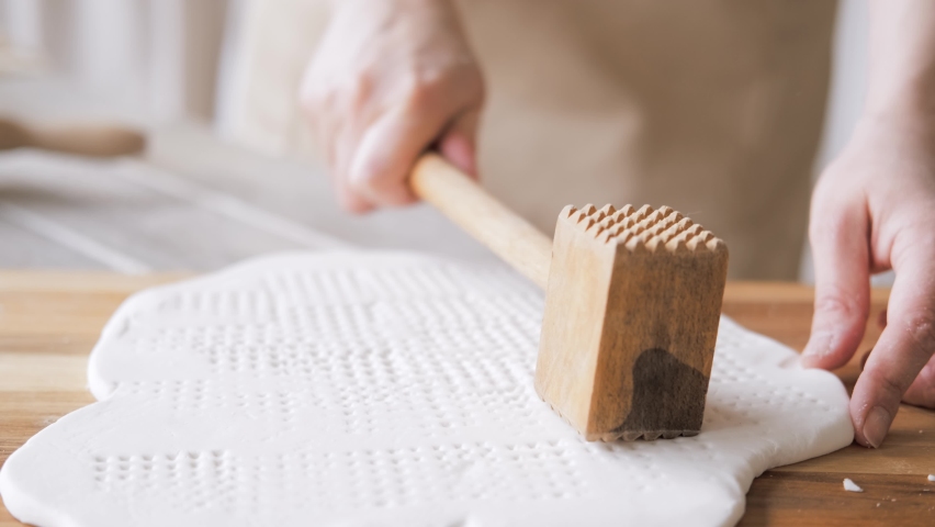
Edge to edge, the wooden mallet handle located at <483, 216> spans 2.0 centimetres.
Between the wooden meat tenderizer mallet located at <606, 305> and the wooden mallet handle located at <483, 216>, the one that comes first in depth is the wooden meat tenderizer mallet.
As the crow flies, the wooden meat tenderizer mallet located at <606, 305> to the wooden mallet handle located at <483, 216> is 14.0 centimetres.
